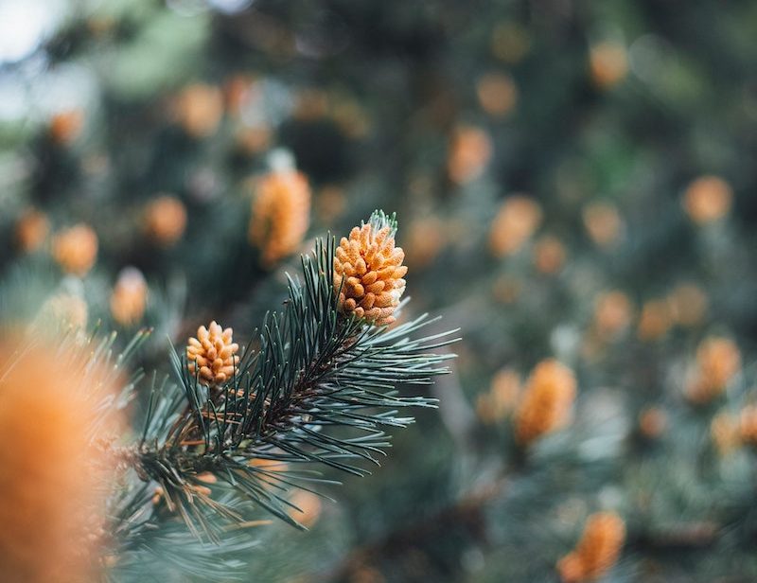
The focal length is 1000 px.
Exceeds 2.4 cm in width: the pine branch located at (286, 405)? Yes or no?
Yes.
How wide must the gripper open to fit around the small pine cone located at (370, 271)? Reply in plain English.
I'd put it at 2.3 cm.
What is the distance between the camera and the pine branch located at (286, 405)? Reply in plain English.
The pine branch located at (286, 405) sits about 32.7 cm away.
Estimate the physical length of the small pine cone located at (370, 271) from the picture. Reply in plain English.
It's 3.5 cm long.
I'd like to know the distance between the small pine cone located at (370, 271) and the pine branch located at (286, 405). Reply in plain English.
Just about 5.2 cm.
